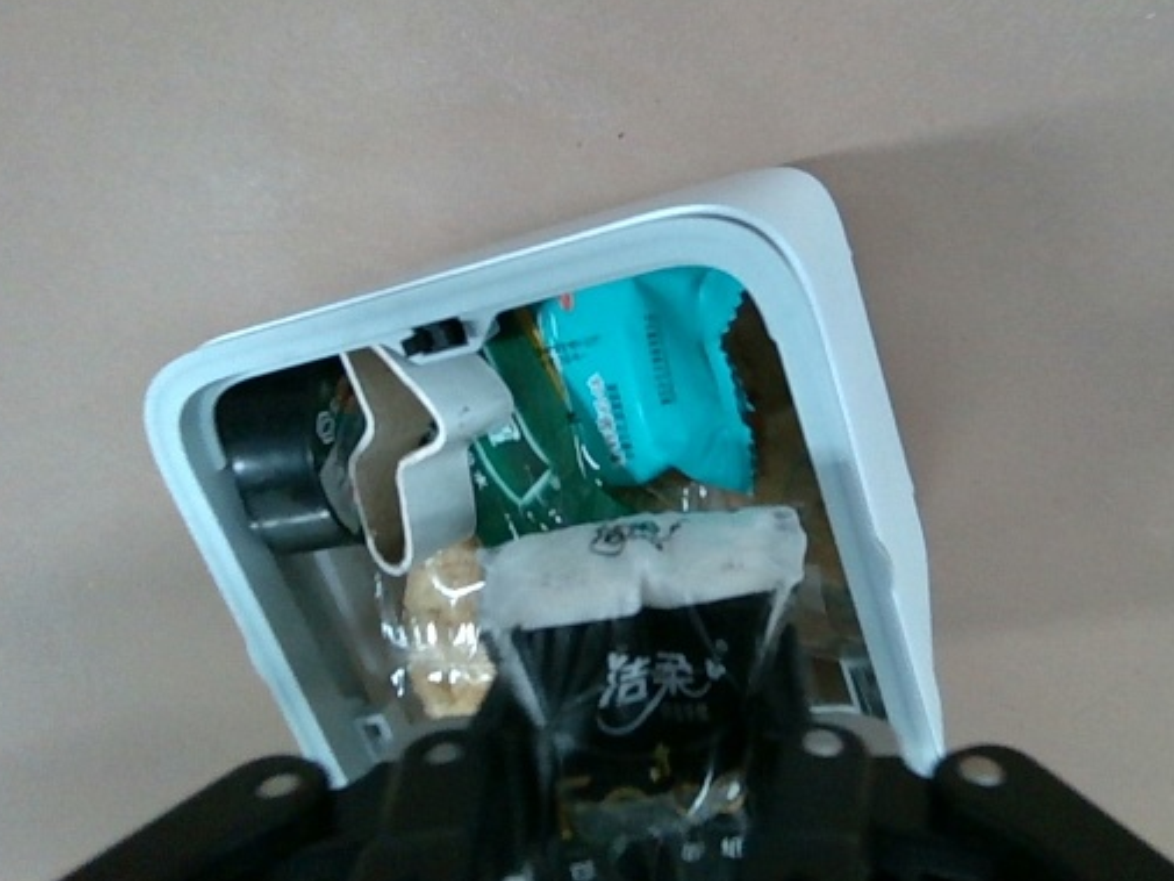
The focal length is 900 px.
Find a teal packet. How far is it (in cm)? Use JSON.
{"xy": [633, 345], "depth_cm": 17.5}
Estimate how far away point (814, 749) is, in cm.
11.4
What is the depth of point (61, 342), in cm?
34.1
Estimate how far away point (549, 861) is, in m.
0.122
